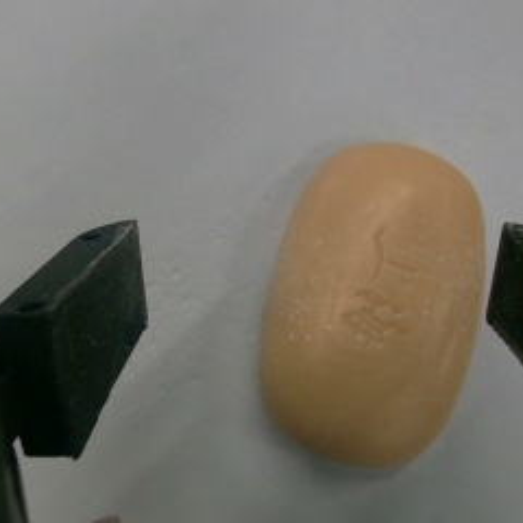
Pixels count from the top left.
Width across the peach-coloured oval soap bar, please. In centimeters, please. 5.7
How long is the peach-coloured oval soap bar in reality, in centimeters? 9.0
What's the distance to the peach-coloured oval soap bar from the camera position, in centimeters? 12.3
